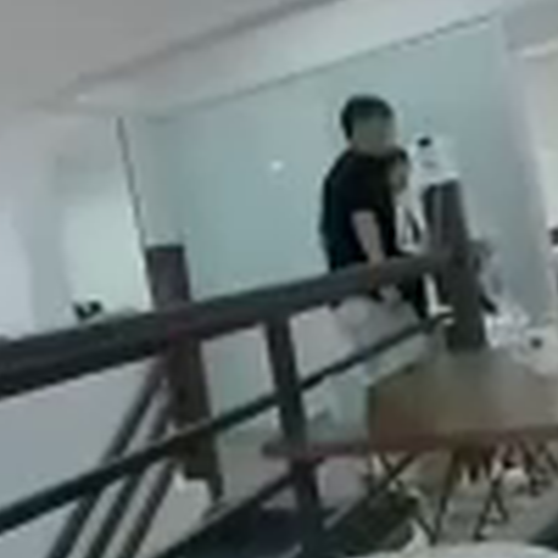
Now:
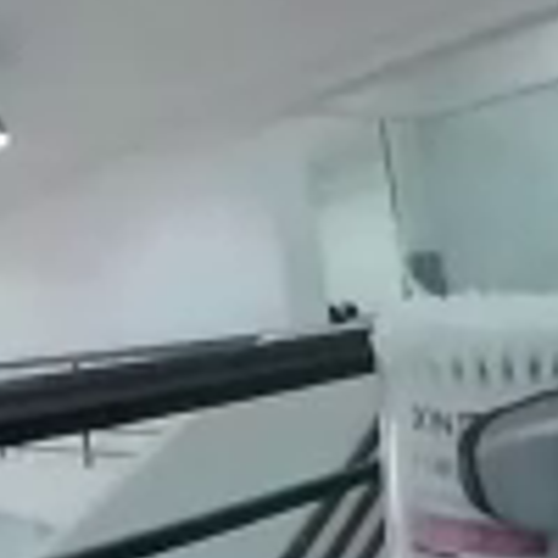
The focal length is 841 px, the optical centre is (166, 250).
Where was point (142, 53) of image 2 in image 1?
out of view
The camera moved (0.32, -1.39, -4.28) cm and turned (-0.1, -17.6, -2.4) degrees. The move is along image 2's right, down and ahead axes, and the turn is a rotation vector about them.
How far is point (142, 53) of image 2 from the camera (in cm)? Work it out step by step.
Same point in image 1: out of view, so can't triangulate
Depth by eye ≈ 520.4 cm
